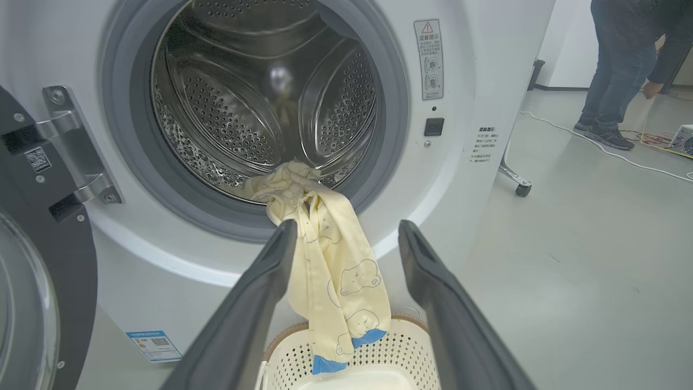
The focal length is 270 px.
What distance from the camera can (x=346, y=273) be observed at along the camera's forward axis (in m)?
0.40

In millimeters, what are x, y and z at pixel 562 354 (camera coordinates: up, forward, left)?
(-354, 546, -459)

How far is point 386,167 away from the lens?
0.35 meters

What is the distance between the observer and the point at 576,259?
2.593 ft

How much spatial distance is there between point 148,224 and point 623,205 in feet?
5.02

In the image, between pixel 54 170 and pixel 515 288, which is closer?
pixel 54 170

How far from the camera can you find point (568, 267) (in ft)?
2.51

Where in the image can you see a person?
(622, 70)

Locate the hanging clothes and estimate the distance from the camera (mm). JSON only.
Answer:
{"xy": [335, 277], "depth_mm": 407}

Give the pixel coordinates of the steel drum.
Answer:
(254,102)

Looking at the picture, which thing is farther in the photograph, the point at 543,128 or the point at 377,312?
the point at 543,128

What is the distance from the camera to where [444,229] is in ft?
1.32

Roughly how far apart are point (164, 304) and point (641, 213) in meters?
1.54

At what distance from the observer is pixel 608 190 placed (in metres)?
1.12

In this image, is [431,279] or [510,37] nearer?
[431,279]

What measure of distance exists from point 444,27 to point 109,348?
0.82 metres

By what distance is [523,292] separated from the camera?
0.69 meters

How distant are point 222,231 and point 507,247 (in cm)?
82.8

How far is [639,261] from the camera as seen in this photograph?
78.0 centimetres

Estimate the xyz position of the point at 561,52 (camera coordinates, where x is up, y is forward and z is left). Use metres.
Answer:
(1.389, 2.597, -2.166)
